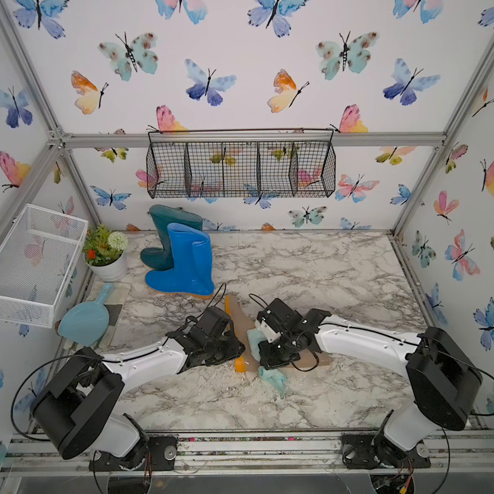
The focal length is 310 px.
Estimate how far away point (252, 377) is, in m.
0.875
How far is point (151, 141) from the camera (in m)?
0.934
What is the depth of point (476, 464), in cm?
74.5
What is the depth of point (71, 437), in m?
0.418
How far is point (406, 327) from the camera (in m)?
0.970
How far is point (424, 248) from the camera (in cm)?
110.9
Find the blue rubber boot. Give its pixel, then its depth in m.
(191, 250), 0.850 m
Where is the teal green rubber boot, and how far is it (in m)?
(156, 258), 1.089 m
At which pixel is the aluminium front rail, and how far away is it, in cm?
(473, 453), 76.5 cm
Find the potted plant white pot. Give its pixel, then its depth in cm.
(106, 258), 102.8 cm
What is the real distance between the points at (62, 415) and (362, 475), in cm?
67.7
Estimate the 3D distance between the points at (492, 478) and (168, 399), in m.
0.807
